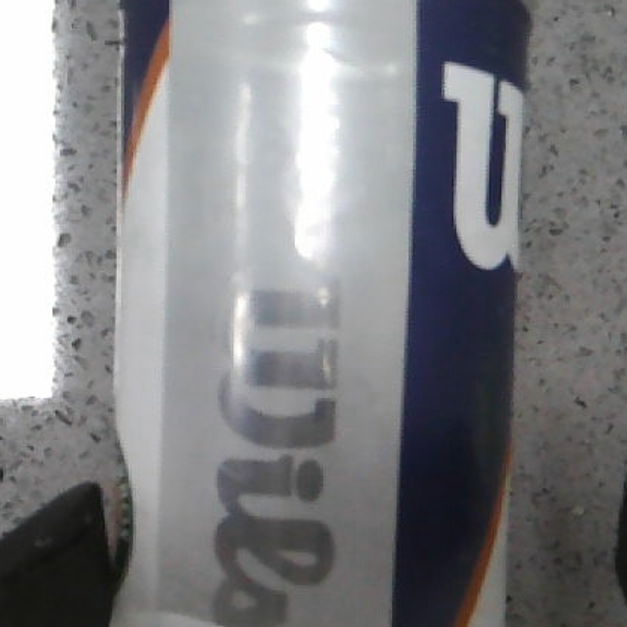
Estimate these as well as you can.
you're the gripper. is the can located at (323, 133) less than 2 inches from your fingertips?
No
